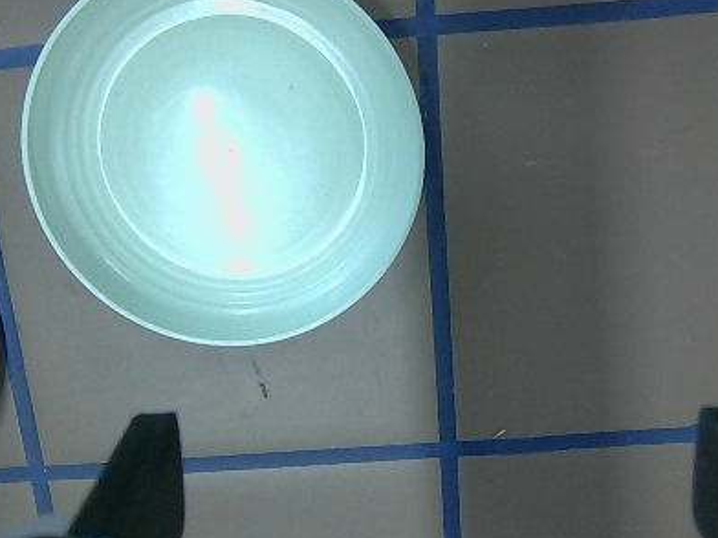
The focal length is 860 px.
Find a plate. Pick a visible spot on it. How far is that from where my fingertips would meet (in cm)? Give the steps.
Where the fingertips would meet: pixel (437, 430), depth ~ 15.9 cm
Plate: pixel (224, 123), depth ~ 43.0 cm
Ahead = object depth - fingertip depth = 43.0 - 15.9 = 27.1 cm
Right of the fingertips ~ -8.7 cm
Down from the fingertips ~ -8.8 cm
Distance = sqrt(ahead**2 + right**2 + down**2) = sqrt(27.1**2 + (-8.7)**2 + (-8.8)**2) = 29.8 cm
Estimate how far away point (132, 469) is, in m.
0.123
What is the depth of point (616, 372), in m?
0.472
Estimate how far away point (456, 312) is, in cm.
46.3
